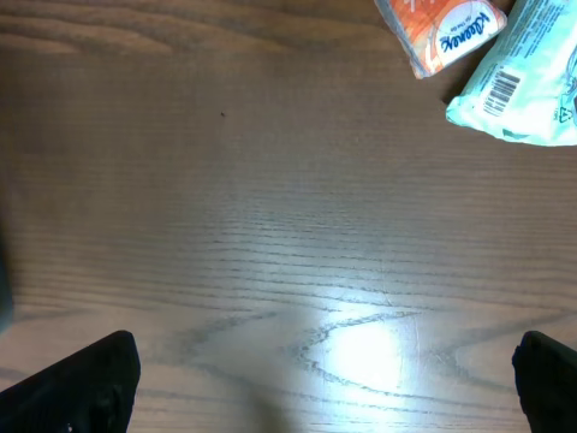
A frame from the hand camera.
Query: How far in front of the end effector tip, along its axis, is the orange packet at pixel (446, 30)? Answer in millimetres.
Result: 161 millimetres
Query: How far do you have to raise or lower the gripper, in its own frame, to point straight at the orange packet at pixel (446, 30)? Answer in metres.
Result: up: 0.070 metres
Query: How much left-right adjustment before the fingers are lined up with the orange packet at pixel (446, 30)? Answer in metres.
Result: right: 0.067 metres
